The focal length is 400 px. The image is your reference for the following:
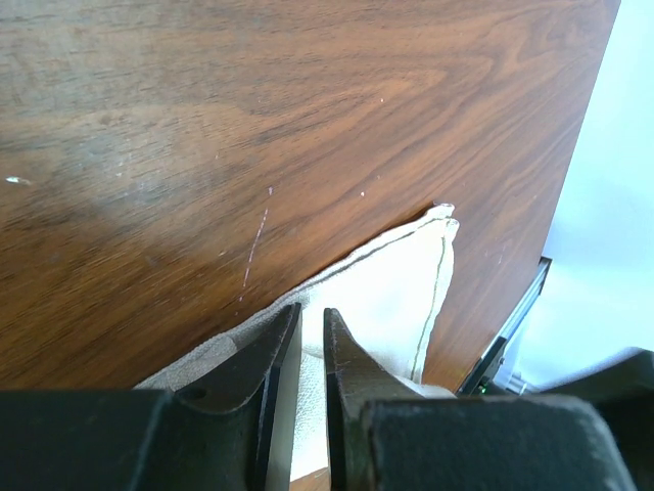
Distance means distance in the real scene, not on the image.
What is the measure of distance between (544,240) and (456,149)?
0.43 m

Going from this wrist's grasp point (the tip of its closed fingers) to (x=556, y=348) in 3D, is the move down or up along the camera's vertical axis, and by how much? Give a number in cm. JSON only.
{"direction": "down", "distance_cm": 16.3}

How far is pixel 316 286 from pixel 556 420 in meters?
0.13

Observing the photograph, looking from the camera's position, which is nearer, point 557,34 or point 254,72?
point 254,72

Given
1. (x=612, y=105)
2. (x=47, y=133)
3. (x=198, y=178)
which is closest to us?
(x=47, y=133)

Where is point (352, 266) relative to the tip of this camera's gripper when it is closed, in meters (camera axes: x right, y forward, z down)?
(0.016, 0.026, -0.017)

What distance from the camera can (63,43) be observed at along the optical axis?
7.3 cm

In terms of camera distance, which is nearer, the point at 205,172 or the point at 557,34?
the point at 205,172

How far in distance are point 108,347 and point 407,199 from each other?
0.15 m

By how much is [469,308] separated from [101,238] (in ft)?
1.14

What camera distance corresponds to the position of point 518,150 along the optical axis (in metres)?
0.32

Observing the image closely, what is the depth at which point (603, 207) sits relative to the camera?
577 millimetres

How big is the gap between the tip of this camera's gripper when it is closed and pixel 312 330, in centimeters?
2.1

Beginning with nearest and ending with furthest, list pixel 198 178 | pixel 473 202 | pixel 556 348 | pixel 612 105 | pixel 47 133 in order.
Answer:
pixel 47 133 → pixel 198 178 → pixel 473 202 → pixel 612 105 → pixel 556 348

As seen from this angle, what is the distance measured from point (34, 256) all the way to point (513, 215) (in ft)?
1.26

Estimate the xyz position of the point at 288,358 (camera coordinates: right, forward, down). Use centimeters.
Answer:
(-1.3, 11.9, 3.3)

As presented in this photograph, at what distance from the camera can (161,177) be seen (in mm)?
97

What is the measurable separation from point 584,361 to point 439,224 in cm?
66.5

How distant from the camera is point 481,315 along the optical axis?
1.417ft

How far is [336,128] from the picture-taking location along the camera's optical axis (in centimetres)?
14.1

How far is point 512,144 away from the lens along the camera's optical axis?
304mm

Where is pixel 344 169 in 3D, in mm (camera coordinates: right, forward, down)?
(4, 153, -30)

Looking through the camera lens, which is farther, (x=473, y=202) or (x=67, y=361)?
(x=473, y=202)

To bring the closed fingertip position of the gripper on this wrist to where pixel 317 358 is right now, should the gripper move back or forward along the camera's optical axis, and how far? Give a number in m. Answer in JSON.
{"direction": "forward", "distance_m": 0.024}

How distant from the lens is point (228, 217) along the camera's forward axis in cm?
11.8

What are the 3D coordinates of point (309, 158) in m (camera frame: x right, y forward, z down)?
(-0.008, 0.135, -0.031)

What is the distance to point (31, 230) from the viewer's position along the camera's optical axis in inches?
3.14
